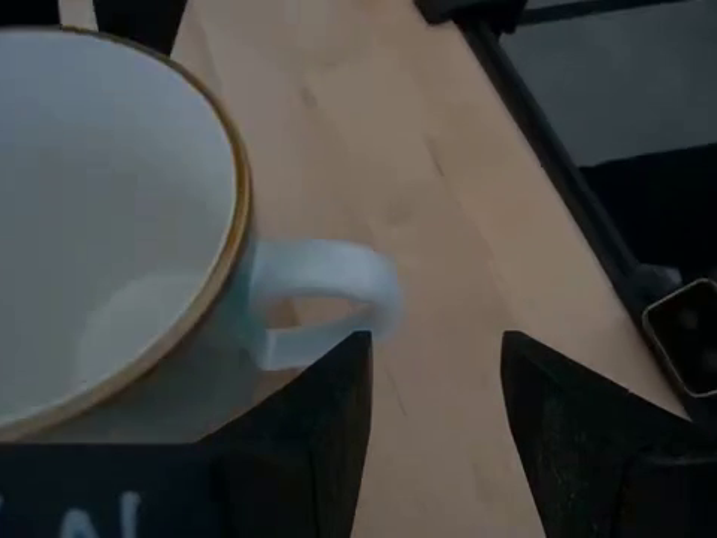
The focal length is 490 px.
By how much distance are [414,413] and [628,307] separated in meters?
0.117

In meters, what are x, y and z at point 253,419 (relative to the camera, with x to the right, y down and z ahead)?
(-0.014, 0.021, 0.068)

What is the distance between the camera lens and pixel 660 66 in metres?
1.509

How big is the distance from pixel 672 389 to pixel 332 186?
18.8 cm

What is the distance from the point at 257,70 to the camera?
0.909ft

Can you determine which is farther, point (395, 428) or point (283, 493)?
point (395, 428)

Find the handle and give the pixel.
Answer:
(323, 292)

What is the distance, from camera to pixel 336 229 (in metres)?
0.235

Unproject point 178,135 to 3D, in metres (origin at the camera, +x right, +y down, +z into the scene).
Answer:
(-0.047, -0.035, 0.131)

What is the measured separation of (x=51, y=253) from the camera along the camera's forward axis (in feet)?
0.485

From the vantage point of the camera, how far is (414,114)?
26.9cm

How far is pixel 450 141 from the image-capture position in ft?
0.861

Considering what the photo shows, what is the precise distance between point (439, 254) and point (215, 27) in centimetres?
19.0

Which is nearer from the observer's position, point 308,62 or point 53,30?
point 53,30

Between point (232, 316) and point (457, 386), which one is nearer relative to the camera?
point (232, 316)

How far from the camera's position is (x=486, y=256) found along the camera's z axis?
233 mm

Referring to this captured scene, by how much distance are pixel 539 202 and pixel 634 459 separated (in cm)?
21.1

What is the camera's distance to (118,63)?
4.82 inches
